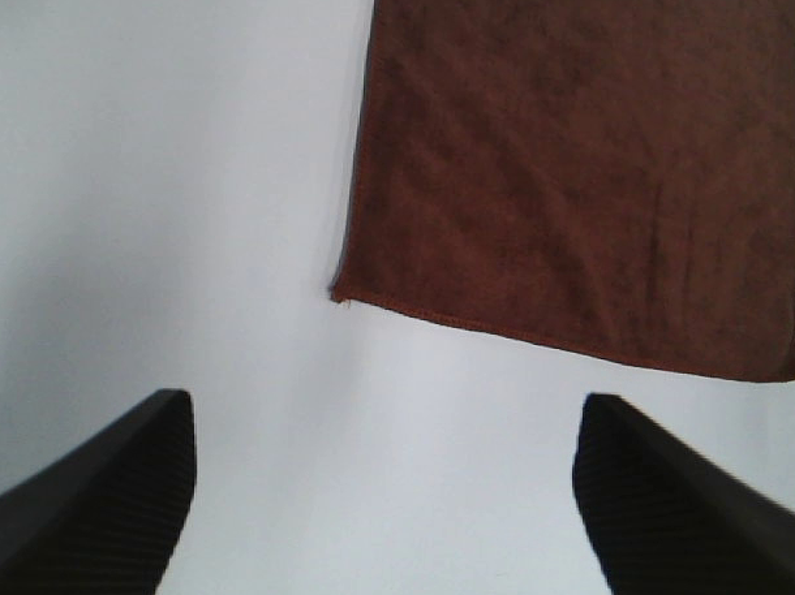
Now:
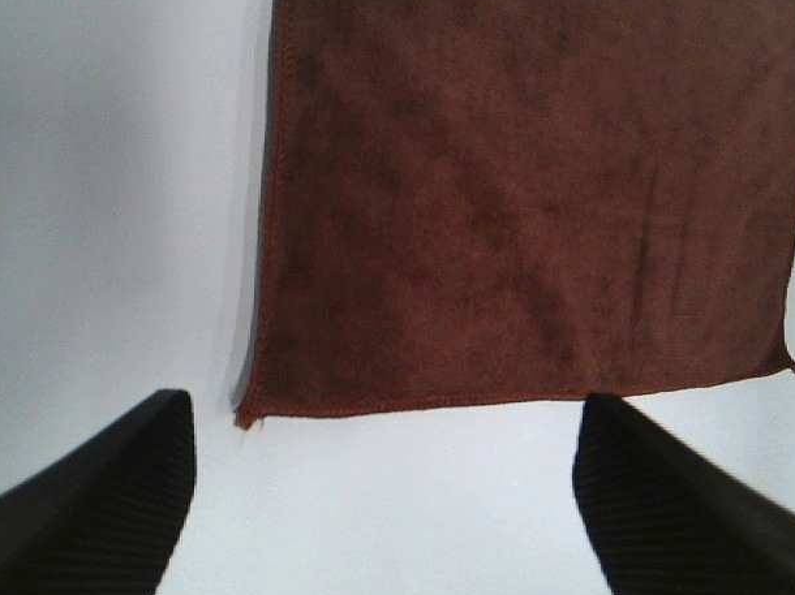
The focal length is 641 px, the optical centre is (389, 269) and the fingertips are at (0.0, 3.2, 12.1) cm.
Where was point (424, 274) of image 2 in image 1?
[470, 224]
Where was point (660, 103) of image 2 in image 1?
[660, 132]
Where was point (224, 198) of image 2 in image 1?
[332, 142]
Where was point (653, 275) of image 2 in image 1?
[664, 267]
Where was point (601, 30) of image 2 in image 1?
[608, 71]
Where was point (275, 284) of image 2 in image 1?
[363, 206]
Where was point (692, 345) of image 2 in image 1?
[707, 337]
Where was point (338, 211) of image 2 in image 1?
[408, 165]
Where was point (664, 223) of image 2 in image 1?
[671, 226]
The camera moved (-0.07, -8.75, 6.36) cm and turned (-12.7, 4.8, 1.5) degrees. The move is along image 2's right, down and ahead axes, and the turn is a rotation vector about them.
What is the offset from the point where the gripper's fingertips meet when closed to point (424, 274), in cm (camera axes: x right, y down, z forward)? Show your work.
Match in image 1: (470, 224)
Lens distortion: small
Without the rotation = (470, 224) rotated by (12.7, -4.8, -1.5) degrees = (415, 76)
Disparity in y = 76 - 274 = -198 px
Pixels from centre = 76 - 269 = -193 px
Depth = (focal length * move down - pixels from centre * move ahead) / disparity = (641 * (-8.75) - (-193) * 6.36) / (-198) = (-5608.75 - (-1227.48)) / (-198) = -4381.27 / (-198) = 22.1 cm
Right of the camera = (x - centre x) * depth / focal length = (424 - 389) * 22.1 / 641 = 1.2 cm
Down from the camera = (y - centre y) * depth / focal length = (274 - 269) * 22.1 / 641 = 0.2 cm
From the fingertips = (right, down, depth) - fingertips = (1.2, 0.2, 22.1) - (0.0, 3.2, 12.1) = (1.2, -3.0, 10.0) cm
Between the fingers? no
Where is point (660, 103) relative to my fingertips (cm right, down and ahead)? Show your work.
Match in image 1: (660, 132)
Lens distortion: small
Without the rotation = (660, 132) rotated by (12.7, -4.8, -1.5) degrees = (611, -26)
Disparity in y = -26 - 103 = -129 px
Pixels from centre = -26 - 269 = -295 px
Depth = (focal length * move down - pixels from centre * move ahead) / disparity = (641 * (-8.75) - (-295) * 6.36) / (-129) = (-5608.75 - (-1876.2)) / (-129) = -3732.55 / (-129) = 28.9 cm
Right of the camera ≈ 12.0 cm
Down from the camera ≈ -7.4 cm
From the fingertips = (right, down, depth) - fingertips = (12.0, -7.4, 28.9) - (0.0, 3.2, 12.1) = (12.0, -10.6, 16.8) cm
Between the fingers? no
